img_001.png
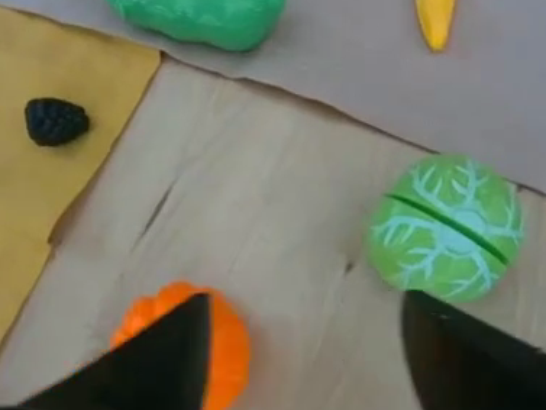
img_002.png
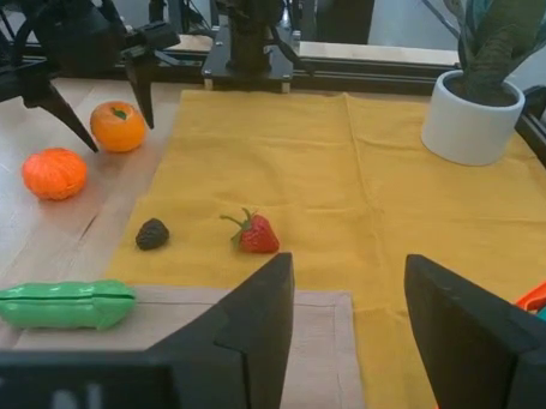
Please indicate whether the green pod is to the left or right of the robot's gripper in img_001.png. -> left
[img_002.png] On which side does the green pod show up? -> left
